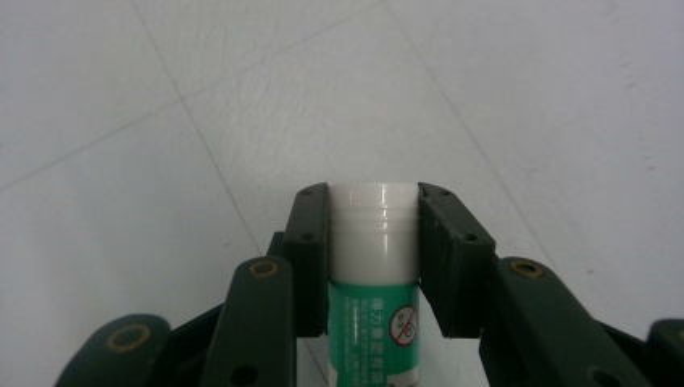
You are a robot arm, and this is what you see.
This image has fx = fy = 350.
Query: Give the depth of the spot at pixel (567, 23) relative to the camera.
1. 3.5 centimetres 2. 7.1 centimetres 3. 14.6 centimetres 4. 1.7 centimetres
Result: 3.
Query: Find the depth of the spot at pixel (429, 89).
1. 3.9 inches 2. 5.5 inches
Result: 2.
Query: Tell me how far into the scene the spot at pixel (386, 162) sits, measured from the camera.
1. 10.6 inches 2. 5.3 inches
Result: 2.
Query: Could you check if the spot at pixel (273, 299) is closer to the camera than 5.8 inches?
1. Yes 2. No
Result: 1.
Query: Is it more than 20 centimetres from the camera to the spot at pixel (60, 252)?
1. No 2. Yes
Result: 1.
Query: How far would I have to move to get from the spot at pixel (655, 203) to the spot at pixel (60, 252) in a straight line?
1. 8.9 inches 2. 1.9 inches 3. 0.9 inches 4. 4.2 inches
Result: 1.
